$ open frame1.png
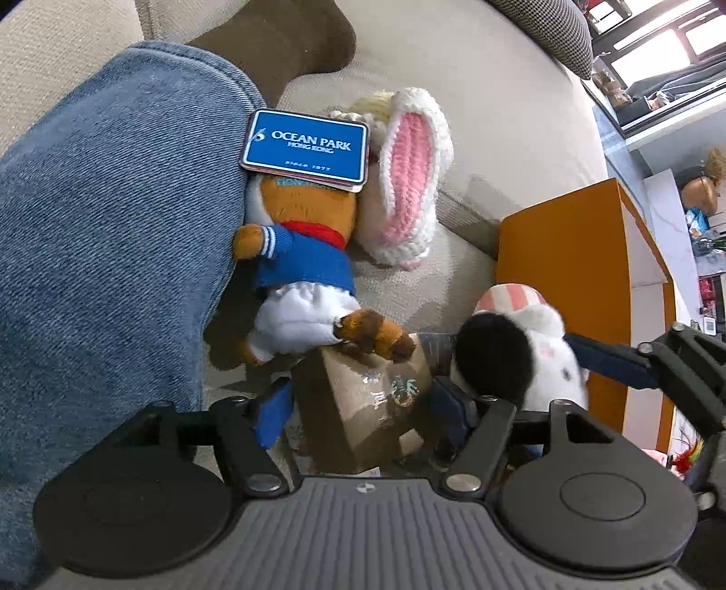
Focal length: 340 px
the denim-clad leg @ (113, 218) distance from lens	2.9 in
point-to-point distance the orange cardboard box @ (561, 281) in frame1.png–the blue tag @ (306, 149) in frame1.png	7.5 in
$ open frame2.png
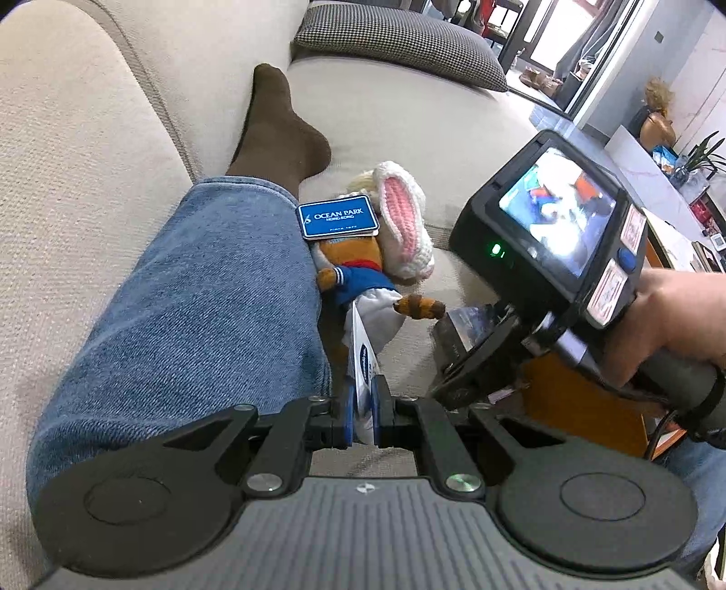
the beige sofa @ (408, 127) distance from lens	18.6 in
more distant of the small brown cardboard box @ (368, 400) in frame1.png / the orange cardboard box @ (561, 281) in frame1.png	the orange cardboard box
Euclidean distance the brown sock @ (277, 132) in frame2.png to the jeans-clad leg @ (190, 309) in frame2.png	10.9 in
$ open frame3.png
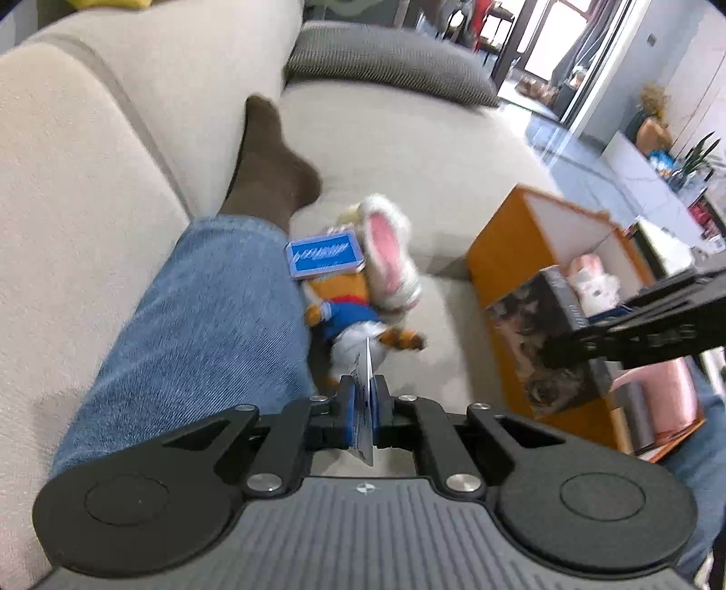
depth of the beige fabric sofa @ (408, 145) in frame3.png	20.5 in
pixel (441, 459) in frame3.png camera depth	2.6 in
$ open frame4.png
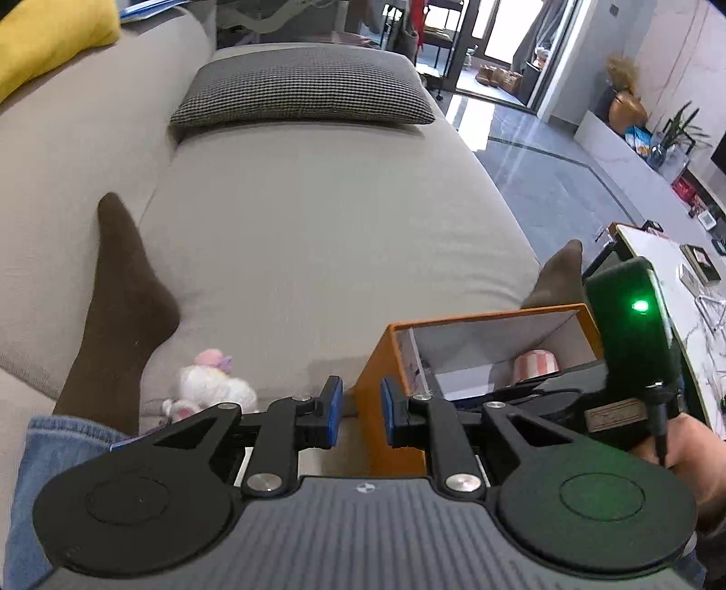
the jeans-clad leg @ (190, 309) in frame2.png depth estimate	5.4 in
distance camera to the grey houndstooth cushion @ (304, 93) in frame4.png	20.4 in
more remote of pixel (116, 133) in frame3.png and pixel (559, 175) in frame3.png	pixel (559, 175) in frame3.png
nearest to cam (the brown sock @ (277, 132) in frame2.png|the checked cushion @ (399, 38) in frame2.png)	the brown sock
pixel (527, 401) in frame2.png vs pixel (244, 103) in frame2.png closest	pixel (527, 401) in frame2.png
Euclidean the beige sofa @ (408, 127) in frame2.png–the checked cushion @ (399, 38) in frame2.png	12.3 in
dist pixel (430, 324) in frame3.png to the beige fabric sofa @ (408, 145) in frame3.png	13.6 in
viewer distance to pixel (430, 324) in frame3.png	13.2 in
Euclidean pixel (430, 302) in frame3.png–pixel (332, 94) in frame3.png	20.3 in
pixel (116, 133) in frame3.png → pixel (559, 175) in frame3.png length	85.0 in
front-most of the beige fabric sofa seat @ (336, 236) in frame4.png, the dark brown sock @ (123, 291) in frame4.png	the dark brown sock
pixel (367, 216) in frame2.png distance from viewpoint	10.1 in
